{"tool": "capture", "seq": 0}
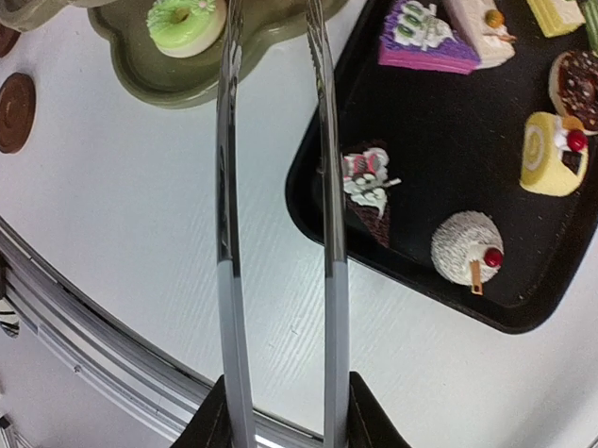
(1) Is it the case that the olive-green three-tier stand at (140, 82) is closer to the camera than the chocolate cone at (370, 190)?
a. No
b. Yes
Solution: a
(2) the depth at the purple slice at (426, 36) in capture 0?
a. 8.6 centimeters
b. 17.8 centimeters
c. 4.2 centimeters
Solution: b
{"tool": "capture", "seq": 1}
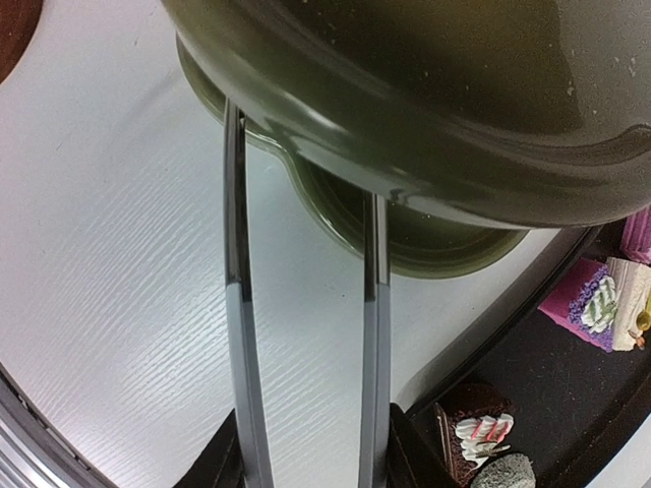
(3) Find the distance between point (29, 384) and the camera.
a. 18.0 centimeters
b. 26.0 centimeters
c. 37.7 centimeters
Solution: a
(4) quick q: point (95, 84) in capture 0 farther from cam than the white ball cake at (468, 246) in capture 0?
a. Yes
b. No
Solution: a
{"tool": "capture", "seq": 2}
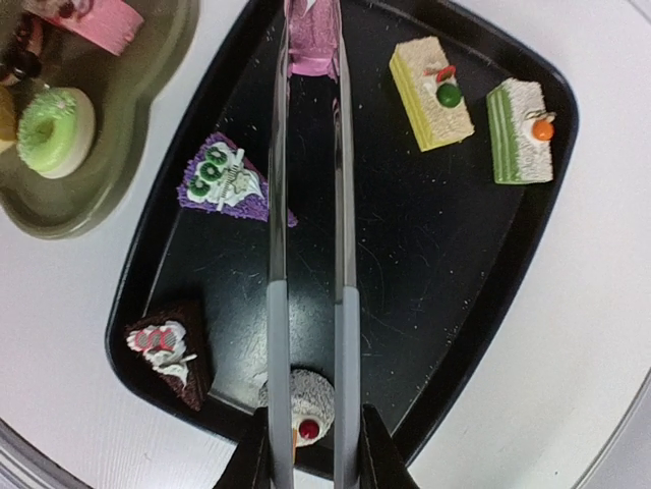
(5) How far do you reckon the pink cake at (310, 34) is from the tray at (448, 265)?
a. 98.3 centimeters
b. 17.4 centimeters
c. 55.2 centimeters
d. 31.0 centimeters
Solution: b
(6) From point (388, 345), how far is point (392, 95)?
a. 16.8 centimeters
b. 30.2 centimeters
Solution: a
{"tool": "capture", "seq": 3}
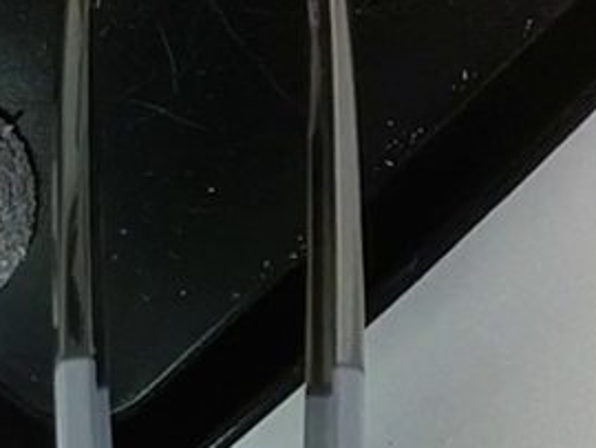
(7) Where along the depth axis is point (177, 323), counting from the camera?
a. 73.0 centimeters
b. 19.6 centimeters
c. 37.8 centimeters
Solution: b
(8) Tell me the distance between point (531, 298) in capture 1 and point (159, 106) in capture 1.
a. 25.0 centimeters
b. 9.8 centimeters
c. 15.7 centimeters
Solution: a
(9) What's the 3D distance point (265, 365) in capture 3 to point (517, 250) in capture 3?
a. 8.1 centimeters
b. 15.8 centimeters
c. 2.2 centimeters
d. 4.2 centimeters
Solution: a
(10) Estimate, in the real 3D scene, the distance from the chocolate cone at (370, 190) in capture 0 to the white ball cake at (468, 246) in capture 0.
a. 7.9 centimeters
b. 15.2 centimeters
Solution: a
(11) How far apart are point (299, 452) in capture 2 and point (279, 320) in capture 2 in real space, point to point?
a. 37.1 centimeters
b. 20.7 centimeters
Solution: b
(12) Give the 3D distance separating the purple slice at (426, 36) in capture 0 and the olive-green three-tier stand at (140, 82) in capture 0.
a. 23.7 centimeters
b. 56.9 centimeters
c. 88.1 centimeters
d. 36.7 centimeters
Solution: a
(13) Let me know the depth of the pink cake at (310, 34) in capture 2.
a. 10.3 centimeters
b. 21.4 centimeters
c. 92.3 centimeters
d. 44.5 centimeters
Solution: a
